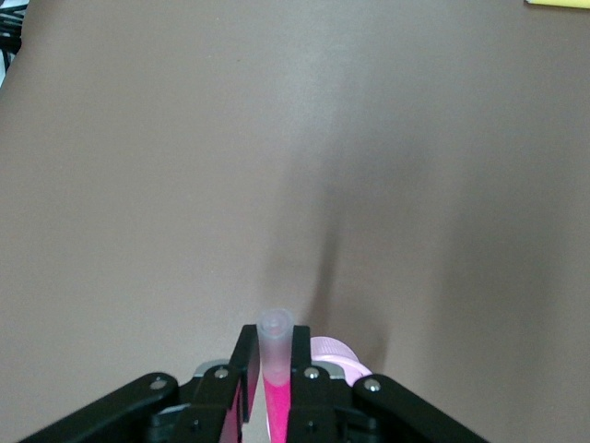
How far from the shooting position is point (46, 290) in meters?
0.37

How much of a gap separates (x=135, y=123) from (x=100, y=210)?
0.10 m

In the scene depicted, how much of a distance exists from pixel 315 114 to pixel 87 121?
0.25 metres

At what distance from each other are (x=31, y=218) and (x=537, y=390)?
54.5cm

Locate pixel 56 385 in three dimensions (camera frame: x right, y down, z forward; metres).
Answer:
(-0.240, 0.159, 0.353)

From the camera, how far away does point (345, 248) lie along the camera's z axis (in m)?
0.37

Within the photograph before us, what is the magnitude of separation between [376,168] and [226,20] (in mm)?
243

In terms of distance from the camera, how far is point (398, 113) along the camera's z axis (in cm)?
38.9

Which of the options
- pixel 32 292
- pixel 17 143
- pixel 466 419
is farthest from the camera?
pixel 17 143

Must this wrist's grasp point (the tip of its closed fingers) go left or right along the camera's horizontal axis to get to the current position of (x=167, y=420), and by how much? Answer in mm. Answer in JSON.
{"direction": "left", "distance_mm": 29}

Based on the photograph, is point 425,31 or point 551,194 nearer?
point 551,194

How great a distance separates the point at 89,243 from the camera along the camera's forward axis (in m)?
0.37

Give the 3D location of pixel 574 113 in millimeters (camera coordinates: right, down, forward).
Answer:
(301, -122, 385)

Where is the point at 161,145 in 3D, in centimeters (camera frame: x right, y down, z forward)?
(-14.8, -8.7, 38.8)

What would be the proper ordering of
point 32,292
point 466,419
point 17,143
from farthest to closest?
point 17,143, point 32,292, point 466,419

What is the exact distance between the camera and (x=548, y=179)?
0.38 metres

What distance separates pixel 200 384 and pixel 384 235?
0.939 feet

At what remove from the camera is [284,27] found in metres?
0.41

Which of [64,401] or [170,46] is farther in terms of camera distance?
[170,46]

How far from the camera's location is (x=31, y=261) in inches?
14.62

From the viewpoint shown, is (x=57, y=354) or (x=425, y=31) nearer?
(x=57, y=354)

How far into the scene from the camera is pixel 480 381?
1.136ft

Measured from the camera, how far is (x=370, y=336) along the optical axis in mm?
355

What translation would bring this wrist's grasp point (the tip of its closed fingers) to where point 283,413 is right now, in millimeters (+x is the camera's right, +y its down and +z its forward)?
(4, 27, 4)

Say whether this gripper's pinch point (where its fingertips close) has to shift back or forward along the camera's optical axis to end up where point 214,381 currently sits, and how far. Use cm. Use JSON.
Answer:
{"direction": "back", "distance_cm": 5.0}

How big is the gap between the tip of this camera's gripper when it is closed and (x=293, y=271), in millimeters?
202

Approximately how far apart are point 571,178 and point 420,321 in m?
0.22
